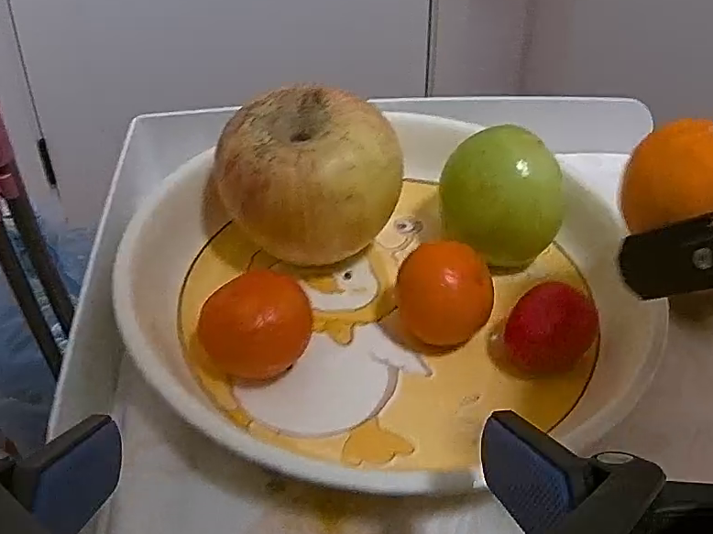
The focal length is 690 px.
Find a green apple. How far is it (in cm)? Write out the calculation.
Location: (501, 194)
Opposite edges: (449, 156), (557, 235)
Span in pixels = sqrt((557 - 449)^2 + (235 - 156)^2) = 134 px
True span ≈ 5.4 cm
Depth = focal length * true span / span in pixels = 690 * 5.4 / 134 = 27.8 cm
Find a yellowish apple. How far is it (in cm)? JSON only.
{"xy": [309, 176], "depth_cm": 24.2}
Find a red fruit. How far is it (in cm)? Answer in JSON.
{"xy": [552, 329], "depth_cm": 22.4}
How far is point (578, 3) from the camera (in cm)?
97.6
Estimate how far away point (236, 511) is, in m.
0.20
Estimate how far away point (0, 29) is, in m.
1.12
